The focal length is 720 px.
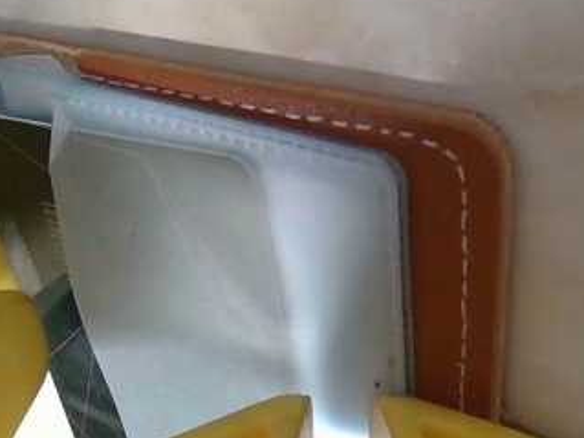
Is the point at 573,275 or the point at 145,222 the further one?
the point at 145,222

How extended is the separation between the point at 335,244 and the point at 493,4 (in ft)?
0.108

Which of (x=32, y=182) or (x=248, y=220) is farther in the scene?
(x=32, y=182)

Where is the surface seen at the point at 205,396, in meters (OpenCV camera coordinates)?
(-0.013, 0.027, 0.114)

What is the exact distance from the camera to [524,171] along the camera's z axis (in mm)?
69

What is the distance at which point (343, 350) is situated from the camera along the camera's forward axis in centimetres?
9.1

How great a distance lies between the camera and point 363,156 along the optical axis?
0.246ft

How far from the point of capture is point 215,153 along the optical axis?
87 millimetres

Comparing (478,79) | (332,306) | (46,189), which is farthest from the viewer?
(46,189)

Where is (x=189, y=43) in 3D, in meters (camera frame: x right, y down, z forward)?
(-0.012, -0.021, 0.086)

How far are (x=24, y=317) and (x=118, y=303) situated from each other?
0.014 m

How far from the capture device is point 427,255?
7.8cm

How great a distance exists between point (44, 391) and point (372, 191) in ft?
0.345

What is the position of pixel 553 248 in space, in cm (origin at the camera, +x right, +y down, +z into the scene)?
(2.7, 0.3, 7.2)

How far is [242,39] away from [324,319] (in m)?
0.035

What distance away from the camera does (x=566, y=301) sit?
0.074 meters

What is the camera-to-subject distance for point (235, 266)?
0.095m

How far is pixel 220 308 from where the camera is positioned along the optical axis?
0.101 meters

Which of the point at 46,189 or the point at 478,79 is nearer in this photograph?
the point at 478,79

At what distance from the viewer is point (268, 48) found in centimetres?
8.0

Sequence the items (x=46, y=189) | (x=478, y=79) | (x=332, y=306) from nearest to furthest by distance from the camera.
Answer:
(x=478, y=79), (x=332, y=306), (x=46, y=189)

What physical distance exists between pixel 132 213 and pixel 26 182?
2.2 cm
